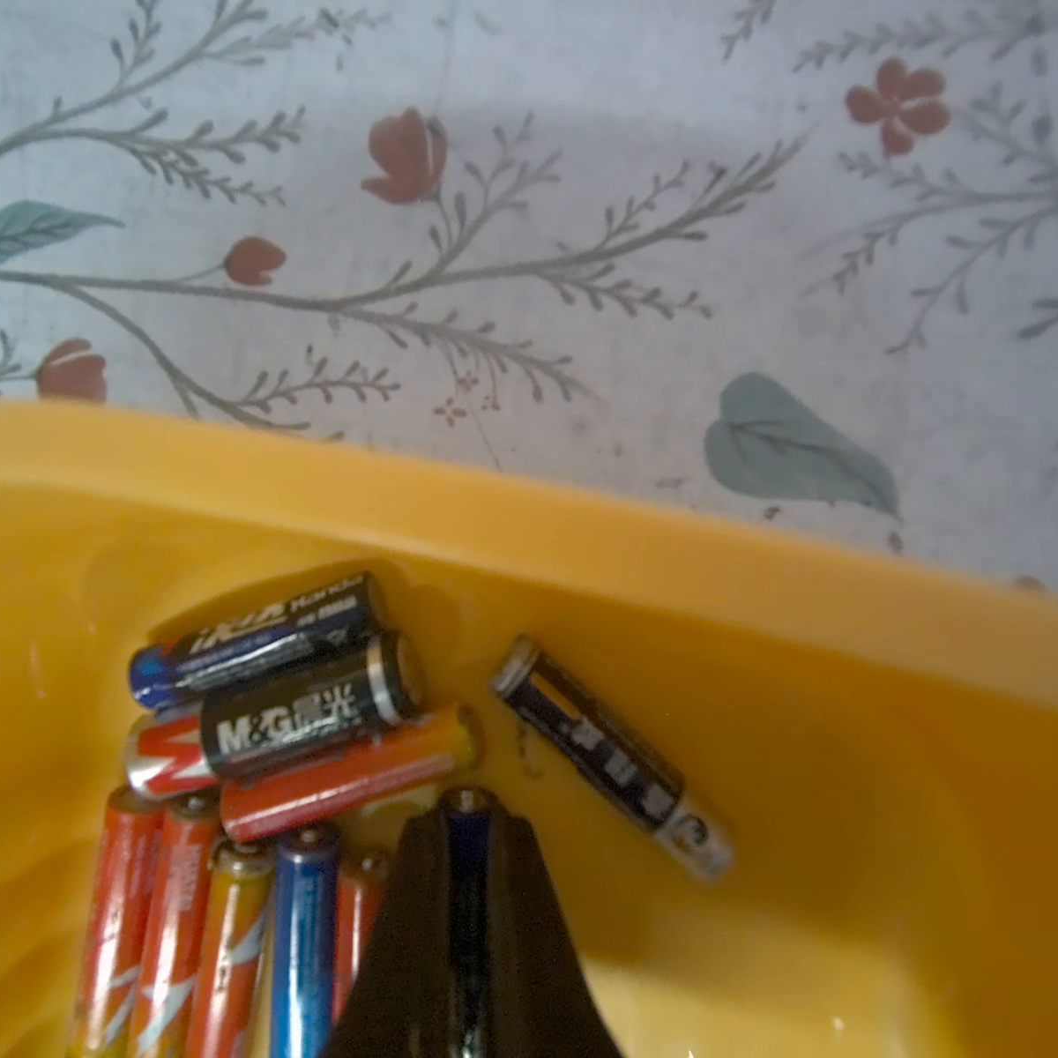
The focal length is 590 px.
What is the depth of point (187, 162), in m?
0.113
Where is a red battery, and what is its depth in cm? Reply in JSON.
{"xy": [106, 997], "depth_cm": 10.0}
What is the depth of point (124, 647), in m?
0.101
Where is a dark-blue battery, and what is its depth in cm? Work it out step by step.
Location: (317, 622)
Edges: (130, 687), (380, 602)
Size in the image = sqrt((380 - 130)^2 + (687 - 602)^2) = 264 px
Physical size: about 4.4 cm
Distance = focal length * physical size / size in the image = 590 * 4.4 / 264 = 9.8 cm
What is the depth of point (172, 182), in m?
0.113
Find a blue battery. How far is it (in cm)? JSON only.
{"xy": [306, 879], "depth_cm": 9.7}
